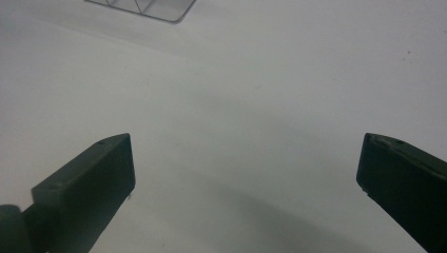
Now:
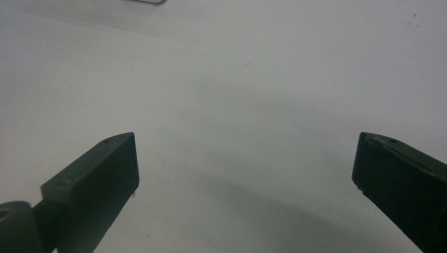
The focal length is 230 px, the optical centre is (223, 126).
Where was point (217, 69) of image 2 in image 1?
[230, 89]
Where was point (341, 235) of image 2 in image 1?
[339, 251]
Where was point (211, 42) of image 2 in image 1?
[224, 63]
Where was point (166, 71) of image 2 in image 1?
[181, 88]
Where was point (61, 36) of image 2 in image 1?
[79, 46]
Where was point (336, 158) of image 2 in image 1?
[337, 180]
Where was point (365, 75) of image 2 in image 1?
[364, 104]
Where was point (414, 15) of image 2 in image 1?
[408, 52]
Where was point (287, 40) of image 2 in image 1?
[294, 67]
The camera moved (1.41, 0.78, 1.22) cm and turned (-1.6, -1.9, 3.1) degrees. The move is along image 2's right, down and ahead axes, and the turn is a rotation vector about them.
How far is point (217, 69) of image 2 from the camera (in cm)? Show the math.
Same point in image 1: (230, 89)
Lens distortion: small
With the camera's turn undone = (230, 89) rotated by (1.6, 1.9, -3.1) degrees = (235, 82)
Shift in x = 235 - 217 = 18 px
Pixels from centre = 235 - 223 = 12 px
Depth = (focal length * move right - pixels from centre * move ahead) / shift = (230 * 1.41 - 12 * 1.22) / 18 = (324.3 - 14.64) / 18 = 309.66 / 18 = 17.2 cm
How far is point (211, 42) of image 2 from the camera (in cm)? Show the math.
Same point in image 1: (224, 63)
Lens distortion: small
With the camera's turn undone = (224, 63) rotated by (1.6, 1.9, -3.1) degrees = (228, 56)
Shift in x = 228 - 211 = 17 px
Pixels from centre = 228 - 223 = 5 px
Depth = (focal length * move right - pixels from centre * move ahead) / shift = (230 * 1.41 - 5 * 1.22) / 17 = (324.3 - 6.1) / 17 = 318.2 / 17 = 18.7 cm
